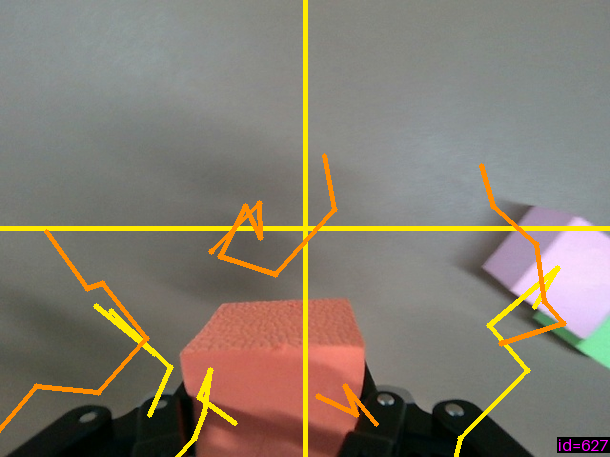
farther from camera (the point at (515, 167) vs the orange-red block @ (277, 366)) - The point at (515, 167)
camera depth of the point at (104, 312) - 348 mm
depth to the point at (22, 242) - 347 mm
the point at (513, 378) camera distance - 311 mm
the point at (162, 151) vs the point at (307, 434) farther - The point at (162, 151)
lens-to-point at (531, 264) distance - 242 mm
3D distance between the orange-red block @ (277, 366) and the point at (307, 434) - 26 mm
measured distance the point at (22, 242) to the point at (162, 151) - 169 mm
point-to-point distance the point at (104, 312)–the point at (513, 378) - 374 mm
